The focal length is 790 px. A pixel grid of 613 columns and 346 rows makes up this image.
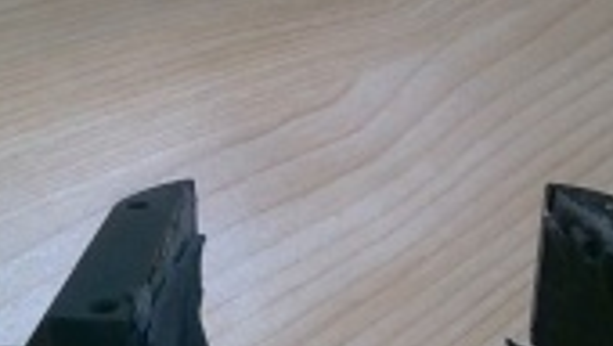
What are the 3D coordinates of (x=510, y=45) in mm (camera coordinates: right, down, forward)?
(63, -39, 248)

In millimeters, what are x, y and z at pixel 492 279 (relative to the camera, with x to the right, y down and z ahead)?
(48, 28, 202)

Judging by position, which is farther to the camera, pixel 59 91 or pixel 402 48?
pixel 402 48

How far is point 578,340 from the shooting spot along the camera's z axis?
3.71 inches

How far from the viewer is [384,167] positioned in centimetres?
20.6

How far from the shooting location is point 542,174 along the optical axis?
227 mm

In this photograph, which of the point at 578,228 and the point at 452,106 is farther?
the point at 452,106

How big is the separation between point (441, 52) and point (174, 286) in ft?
0.532

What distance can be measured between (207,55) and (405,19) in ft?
0.217

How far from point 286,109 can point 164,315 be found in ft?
0.403

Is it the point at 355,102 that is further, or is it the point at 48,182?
the point at 355,102

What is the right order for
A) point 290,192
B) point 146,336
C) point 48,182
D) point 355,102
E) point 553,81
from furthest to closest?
point 553,81 > point 355,102 > point 290,192 > point 48,182 > point 146,336

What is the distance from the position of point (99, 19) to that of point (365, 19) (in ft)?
0.251

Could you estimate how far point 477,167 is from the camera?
0.219 meters

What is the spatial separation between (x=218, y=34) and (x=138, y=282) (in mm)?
136

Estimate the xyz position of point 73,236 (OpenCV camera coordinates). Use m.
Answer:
(-0.049, 0.014, 0.165)

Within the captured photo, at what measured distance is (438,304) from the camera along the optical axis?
192mm

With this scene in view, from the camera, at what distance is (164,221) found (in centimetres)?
9.3

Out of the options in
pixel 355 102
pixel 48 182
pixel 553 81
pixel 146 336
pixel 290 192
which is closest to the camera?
pixel 146 336

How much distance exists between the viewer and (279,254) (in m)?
0.182

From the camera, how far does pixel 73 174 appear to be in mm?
172

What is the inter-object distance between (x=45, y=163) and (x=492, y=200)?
11.7 cm

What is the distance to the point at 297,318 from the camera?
176 mm
